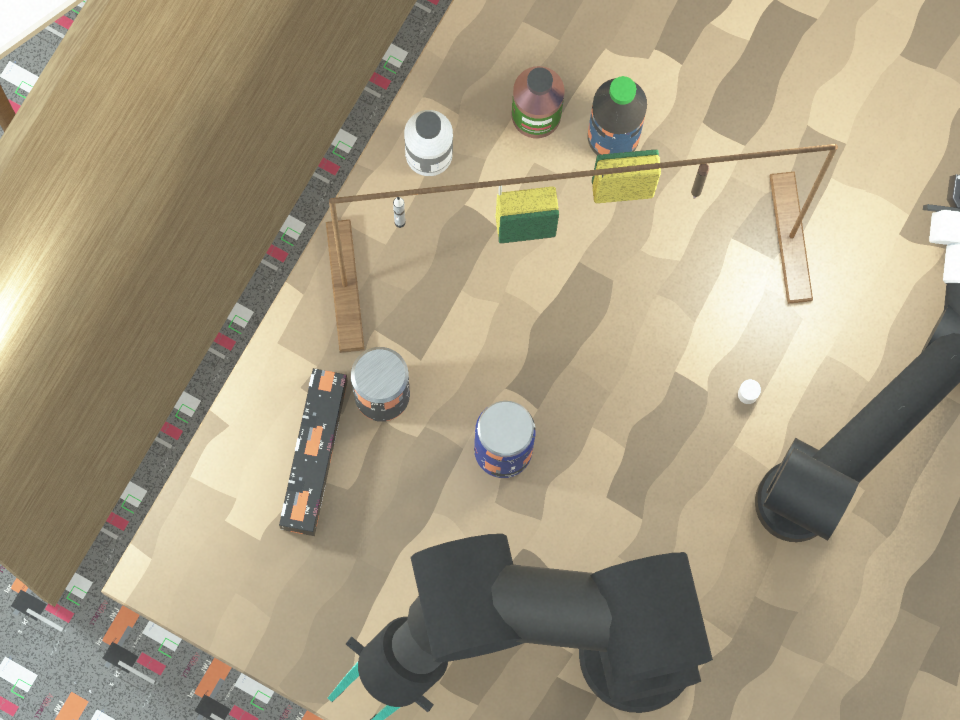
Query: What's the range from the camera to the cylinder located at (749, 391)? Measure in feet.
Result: Approx. 10.7 ft.
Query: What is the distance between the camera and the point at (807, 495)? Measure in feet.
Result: Approx. 9.5 ft.
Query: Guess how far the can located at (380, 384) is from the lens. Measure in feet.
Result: Approx. 10.3 ft.
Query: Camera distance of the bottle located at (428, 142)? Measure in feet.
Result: Approx. 10.6 ft.
